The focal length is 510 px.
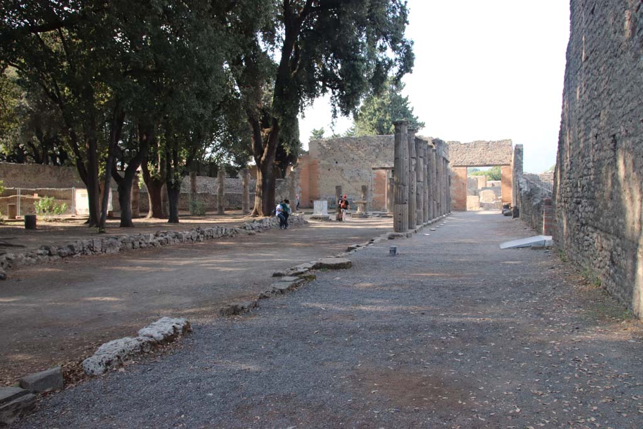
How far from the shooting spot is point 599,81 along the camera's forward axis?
739 centimetres

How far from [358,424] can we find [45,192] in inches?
1122

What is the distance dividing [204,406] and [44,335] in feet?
9.70

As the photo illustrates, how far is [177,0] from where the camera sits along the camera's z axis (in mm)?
13430

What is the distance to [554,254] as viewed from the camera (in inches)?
444

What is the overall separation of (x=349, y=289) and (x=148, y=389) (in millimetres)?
4134

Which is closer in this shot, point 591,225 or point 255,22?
point 591,225

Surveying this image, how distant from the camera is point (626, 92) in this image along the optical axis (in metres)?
5.93

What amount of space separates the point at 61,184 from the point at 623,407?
34.2m

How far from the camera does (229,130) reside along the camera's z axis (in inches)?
1004

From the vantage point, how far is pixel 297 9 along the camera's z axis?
22.3 meters

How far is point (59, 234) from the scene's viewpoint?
15805 millimetres

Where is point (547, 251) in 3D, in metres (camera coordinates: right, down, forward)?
(5.28, 0.87, 11.84)

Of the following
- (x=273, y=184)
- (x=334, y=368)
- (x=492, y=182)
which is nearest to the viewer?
(x=334, y=368)

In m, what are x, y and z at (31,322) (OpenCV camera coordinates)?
(-3.48, 1.30, 6.09)

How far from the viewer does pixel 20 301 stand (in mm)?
7336

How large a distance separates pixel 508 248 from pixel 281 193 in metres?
26.9

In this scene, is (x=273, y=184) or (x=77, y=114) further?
(x=273, y=184)

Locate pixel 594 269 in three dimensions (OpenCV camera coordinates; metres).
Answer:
(4.06, 0.81, 7.54)

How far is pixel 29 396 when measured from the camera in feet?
11.6

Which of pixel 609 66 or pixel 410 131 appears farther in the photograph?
pixel 410 131

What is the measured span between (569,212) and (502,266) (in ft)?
5.83

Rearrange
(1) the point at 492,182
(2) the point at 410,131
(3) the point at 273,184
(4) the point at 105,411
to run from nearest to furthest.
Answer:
(4) the point at 105,411, (2) the point at 410,131, (3) the point at 273,184, (1) the point at 492,182
